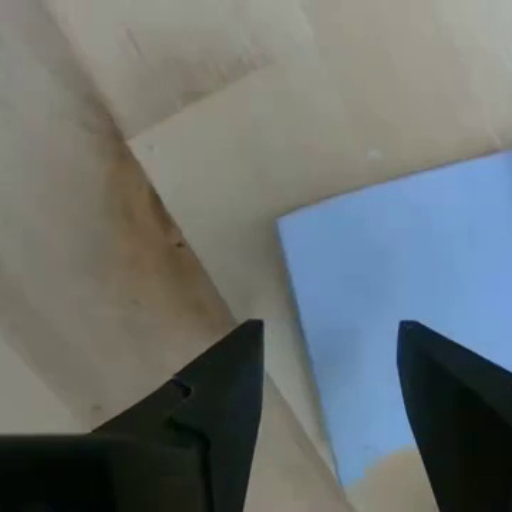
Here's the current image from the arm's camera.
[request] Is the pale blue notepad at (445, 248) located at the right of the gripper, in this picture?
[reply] yes
